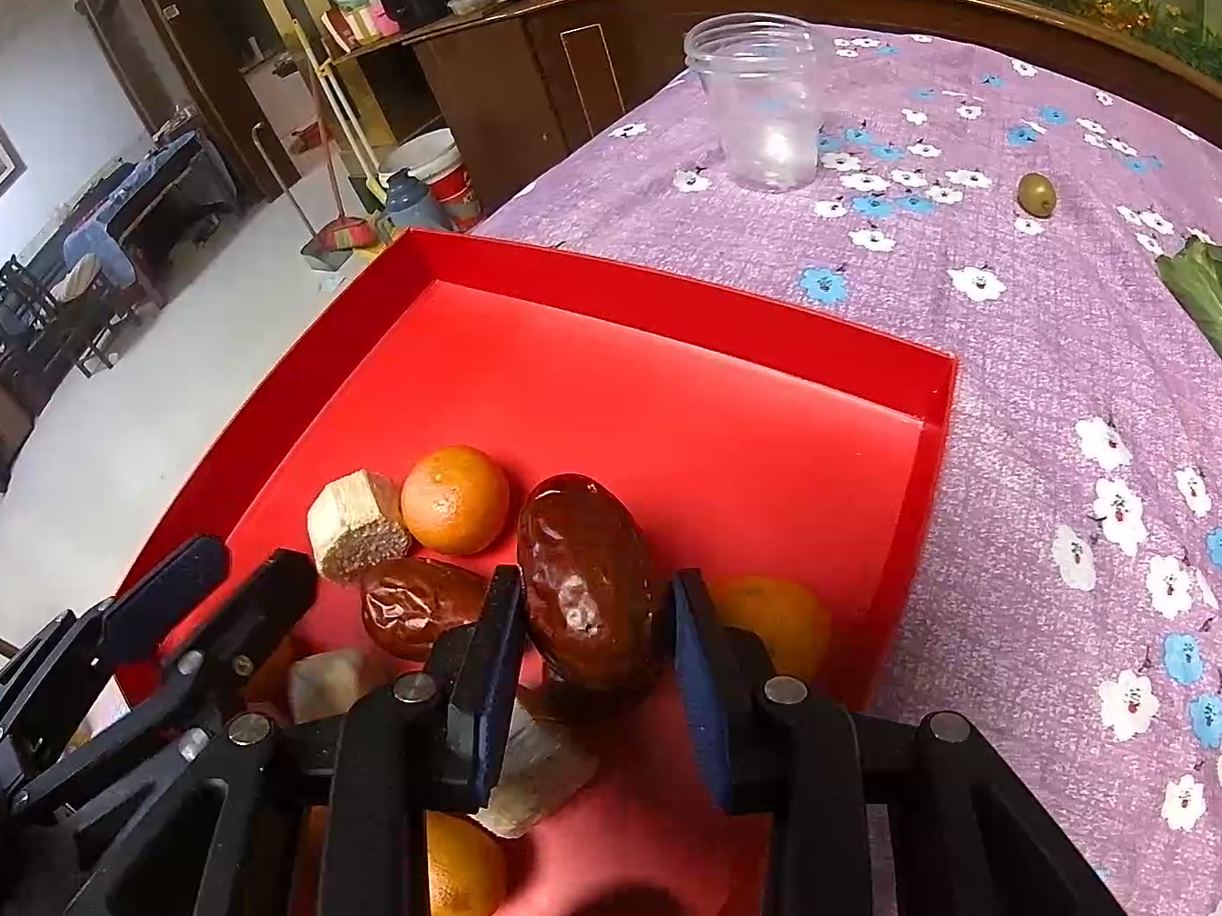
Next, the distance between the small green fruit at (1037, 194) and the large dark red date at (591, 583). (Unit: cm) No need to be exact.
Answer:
~30 cm
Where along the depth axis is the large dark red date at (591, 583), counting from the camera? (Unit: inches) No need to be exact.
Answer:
~4 in
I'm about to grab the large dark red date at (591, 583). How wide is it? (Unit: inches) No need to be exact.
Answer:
~1 in
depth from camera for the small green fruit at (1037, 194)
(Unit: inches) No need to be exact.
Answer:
~8 in
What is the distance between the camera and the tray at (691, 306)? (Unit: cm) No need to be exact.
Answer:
~19 cm
